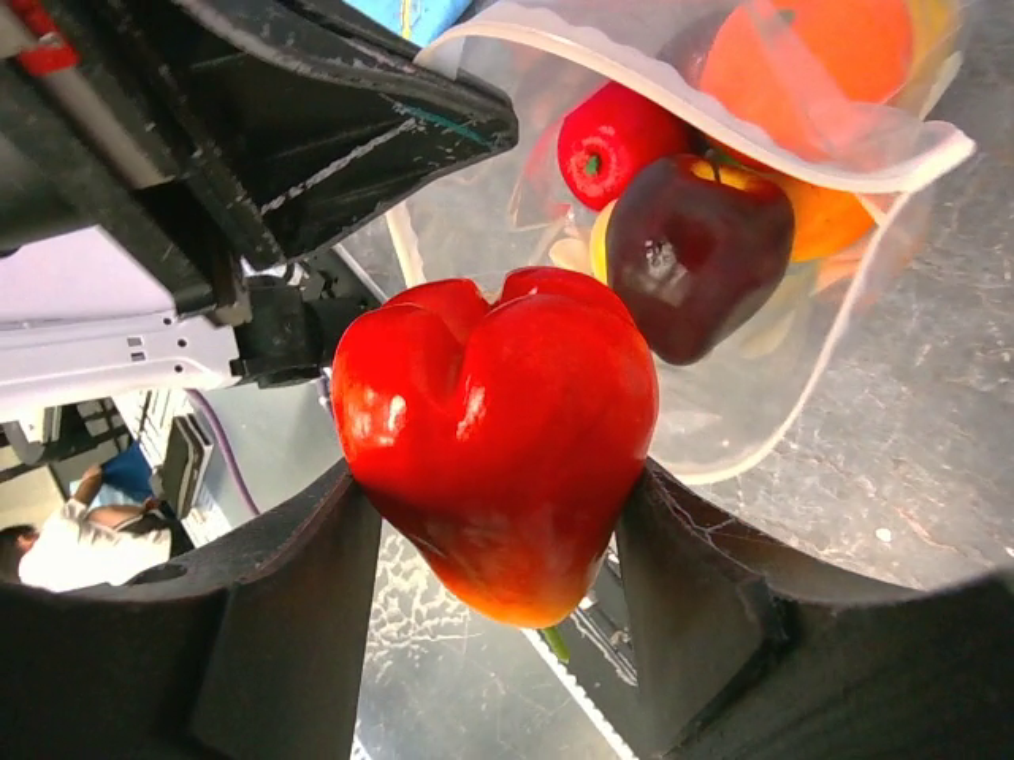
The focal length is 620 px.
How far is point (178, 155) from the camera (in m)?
0.125
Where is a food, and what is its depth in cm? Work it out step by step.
Location: (699, 236)
Edge pixels: (638, 174), (753, 313)
Size in pixels = sqrt((753 - 638)**2 + (313 - 174)**2) = 180 px
Physical size ~ 7.5 cm
Distance = focal length * physical size / size in pixels = 620 * 7.5 / 180 = 25.8 cm
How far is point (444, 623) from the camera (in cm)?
59.2
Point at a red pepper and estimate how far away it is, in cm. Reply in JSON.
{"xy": [498, 420], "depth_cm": 10.7}
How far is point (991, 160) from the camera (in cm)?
28.7
